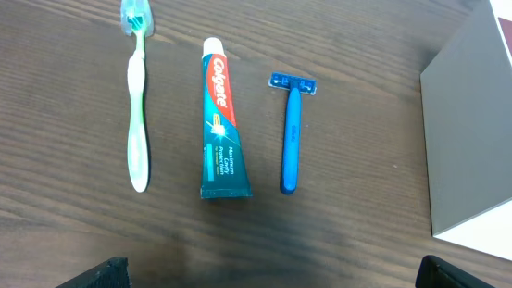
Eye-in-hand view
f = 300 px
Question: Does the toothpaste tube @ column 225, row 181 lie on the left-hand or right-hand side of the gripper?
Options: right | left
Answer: left

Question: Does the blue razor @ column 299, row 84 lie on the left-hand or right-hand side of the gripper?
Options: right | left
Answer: right

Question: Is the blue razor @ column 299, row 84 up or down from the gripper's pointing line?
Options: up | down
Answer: up

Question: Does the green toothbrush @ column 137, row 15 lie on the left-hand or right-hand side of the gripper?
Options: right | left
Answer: left

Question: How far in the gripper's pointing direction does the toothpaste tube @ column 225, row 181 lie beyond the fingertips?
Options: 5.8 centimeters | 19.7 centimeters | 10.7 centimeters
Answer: 10.7 centimeters

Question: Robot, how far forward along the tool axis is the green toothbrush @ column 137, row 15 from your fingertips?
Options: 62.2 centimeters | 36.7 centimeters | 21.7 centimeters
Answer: 21.7 centimeters

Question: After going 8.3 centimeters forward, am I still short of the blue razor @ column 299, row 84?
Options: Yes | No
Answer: Yes

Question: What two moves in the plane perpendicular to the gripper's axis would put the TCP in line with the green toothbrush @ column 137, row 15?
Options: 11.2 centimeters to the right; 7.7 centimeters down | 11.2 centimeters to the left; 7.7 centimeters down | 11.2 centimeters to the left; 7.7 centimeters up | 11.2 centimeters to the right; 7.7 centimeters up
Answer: 11.2 centimeters to the left; 7.7 centimeters up

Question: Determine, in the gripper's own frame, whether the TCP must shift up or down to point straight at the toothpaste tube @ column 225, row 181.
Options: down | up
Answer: down

